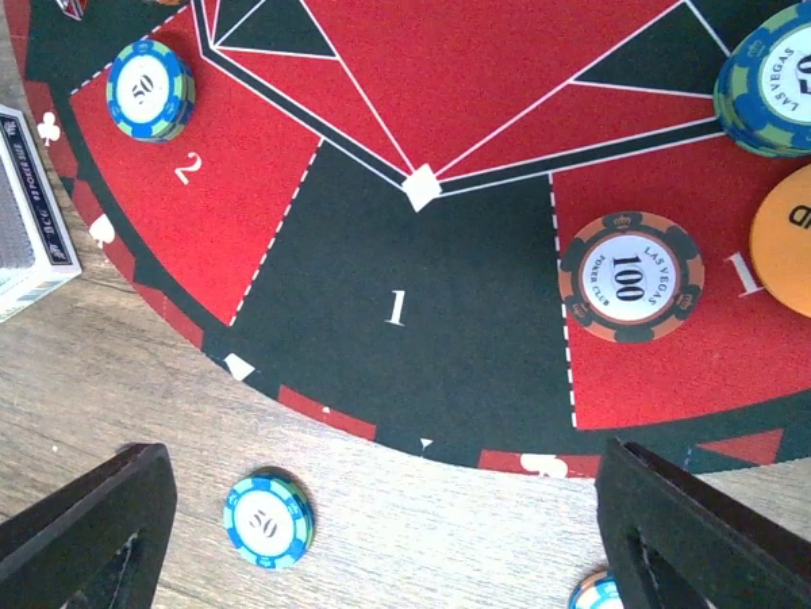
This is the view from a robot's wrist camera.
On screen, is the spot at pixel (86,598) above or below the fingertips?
Below.
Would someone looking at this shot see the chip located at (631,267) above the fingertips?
Yes.
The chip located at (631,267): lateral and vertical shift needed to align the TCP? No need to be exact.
74 mm right and 10 mm up.
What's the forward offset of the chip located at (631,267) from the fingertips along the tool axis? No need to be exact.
74 mm.
